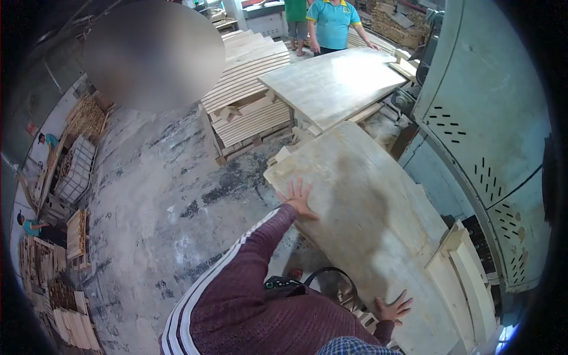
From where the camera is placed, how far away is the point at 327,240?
55.8cm

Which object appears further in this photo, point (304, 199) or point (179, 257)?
point (179, 257)

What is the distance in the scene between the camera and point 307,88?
886 millimetres

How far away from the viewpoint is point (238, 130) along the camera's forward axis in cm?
151.3

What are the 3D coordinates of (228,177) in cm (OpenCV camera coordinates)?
(-46.8, -2.2, 166.9)

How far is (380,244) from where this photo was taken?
52.0cm

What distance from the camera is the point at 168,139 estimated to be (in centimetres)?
206.9

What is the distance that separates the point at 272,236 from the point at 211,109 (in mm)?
1165

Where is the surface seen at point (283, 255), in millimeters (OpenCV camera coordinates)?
(41, 560, 1268)

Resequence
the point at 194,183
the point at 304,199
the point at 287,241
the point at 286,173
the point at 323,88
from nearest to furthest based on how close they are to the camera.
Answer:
the point at 304,199, the point at 286,173, the point at 323,88, the point at 287,241, the point at 194,183

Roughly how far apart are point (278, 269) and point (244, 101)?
4.381ft

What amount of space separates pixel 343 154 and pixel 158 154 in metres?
2.222

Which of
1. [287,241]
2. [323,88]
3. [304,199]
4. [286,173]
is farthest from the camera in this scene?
[287,241]

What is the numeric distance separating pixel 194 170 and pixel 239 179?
522 millimetres

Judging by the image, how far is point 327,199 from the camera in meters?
0.623

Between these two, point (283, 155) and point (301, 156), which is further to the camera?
point (283, 155)

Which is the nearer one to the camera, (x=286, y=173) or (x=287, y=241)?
(x=286, y=173)

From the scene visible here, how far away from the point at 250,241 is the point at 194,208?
1.426 meters

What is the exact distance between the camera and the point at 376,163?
66.7 cm

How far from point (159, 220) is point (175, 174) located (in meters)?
0.519

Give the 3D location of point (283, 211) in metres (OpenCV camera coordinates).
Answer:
(0.014, 0.085, 0.479)

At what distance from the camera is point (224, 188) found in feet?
5.313

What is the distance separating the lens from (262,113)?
1477 mm
